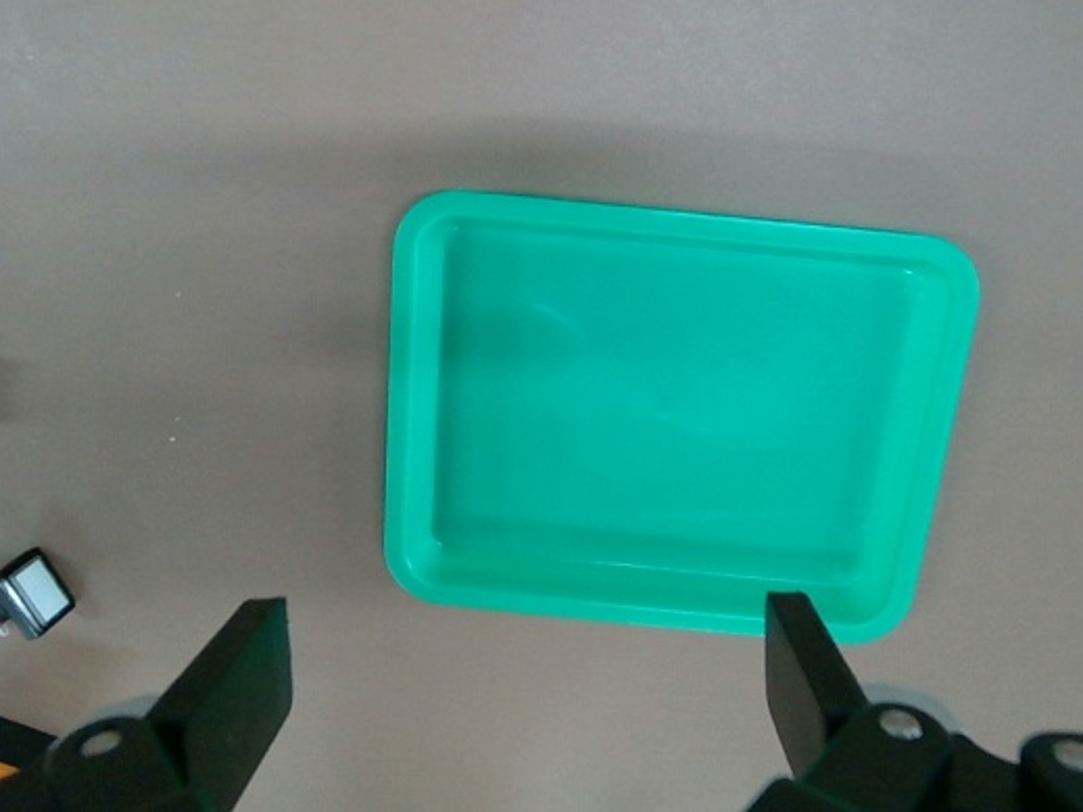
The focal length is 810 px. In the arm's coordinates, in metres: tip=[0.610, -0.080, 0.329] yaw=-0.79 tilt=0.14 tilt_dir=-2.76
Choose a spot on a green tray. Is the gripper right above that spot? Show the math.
Green tray: at (662, 416)
Spot straight below the gripper: (586, 282)
Gap right in the picture ≈ 0.046 m
Gap up in the picture ≈ -0.085 m
Picture right, in the arm's axes = (cos(yaw), sin(yaw)) = (cos(-0.79), sin(-0.79)) = (0.704, -0.710)
Picture up, in the arm's axes = (-sin(yaw), cos(yaw)) = (0.710, 0.704)
Move = gap right × picture right + gap up × picture up = 0.046 × (0.704, -0.710) + (-0.085) × (0.710, 0.704) = (-0.028, -0.092) m
New position = tip + move = (0.610, -0.080) + (-0.028, -0.092) = (0.582, -0.172) m
Length of the move = √((-0.028)² + (-0.092)²) = 0.096 m
Lined up (within 0.02 m)? 0.096 ≥ 0.02, so no
